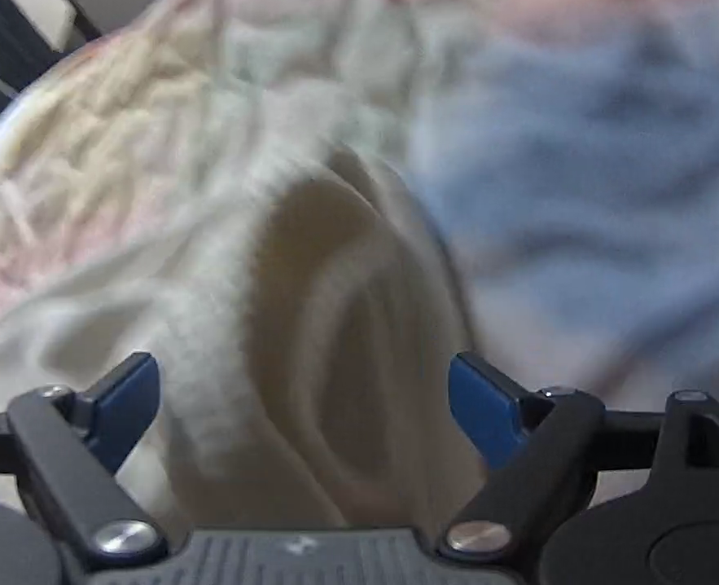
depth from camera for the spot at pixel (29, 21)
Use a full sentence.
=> The estimated depth of the spot at pixel (29, 21) from the camera is 0.920 m.
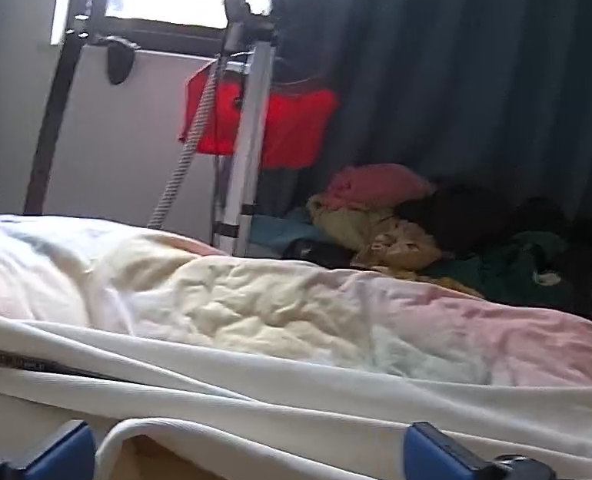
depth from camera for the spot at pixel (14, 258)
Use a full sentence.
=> The estimated depth of the spot at pixel (14, 258) from the camera is 0.557 m.
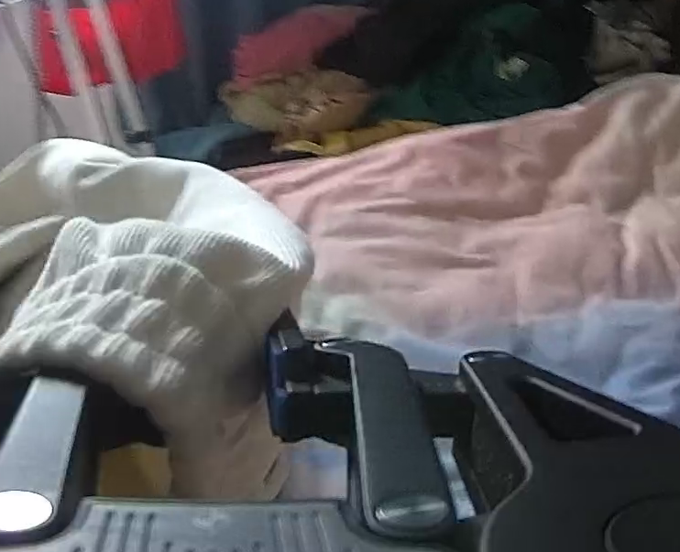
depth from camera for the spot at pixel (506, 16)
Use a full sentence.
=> The estimated depth of the spot at pixel (506, 16) from the camera is 1.256 m.
